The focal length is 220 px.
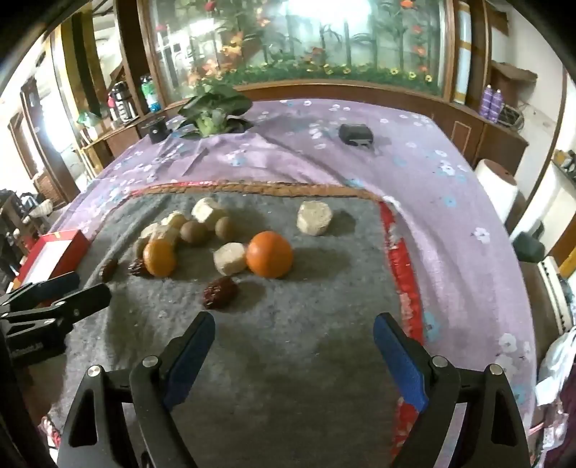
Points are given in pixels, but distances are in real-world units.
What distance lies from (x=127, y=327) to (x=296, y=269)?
15.6cm

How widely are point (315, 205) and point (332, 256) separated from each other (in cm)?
4.8

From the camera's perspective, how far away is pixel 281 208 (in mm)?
215

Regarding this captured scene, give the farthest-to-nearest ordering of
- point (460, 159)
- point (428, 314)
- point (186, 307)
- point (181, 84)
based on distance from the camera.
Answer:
1. point (181, 84)
2. point (460, 159)
3. point (186, 307)
4. point (428, 314)

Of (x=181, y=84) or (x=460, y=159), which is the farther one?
(x=181, y=84)

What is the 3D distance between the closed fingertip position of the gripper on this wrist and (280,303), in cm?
2.8

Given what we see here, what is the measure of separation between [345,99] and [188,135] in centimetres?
94.3

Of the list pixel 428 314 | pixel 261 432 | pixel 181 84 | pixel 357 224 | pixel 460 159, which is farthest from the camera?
pixel 181 84

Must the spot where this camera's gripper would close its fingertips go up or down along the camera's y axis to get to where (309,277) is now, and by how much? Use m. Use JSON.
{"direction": "up", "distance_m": 0.020}

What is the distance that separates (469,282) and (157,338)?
0.26 metres

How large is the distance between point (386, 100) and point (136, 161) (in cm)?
119.1

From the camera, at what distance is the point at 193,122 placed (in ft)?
1.20

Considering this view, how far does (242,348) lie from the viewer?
137 millimetres

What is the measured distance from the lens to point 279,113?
448mm

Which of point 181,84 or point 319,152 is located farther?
point 181,84

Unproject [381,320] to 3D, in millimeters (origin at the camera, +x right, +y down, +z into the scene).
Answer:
(46, 32, 102)

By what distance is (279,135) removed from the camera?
13.94 inches

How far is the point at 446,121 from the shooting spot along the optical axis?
871mm

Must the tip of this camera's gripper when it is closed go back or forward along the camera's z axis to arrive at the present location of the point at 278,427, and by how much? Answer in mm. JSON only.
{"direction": "back", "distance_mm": 27}

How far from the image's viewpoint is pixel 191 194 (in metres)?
0.25

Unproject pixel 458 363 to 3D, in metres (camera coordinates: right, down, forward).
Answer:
(0.119, 0.077, 0.110)

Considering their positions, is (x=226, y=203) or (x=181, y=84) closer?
(x=226, y=203)

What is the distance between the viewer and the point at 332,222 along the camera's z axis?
0.20 metres

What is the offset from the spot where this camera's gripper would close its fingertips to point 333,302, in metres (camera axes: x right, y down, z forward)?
(0.029, -0.004, 0.022)

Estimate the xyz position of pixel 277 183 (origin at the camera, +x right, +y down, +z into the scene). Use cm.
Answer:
(-1.4, -8.0, 23.7)

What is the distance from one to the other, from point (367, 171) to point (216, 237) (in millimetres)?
199

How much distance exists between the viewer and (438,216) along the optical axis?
19.6 centimetres
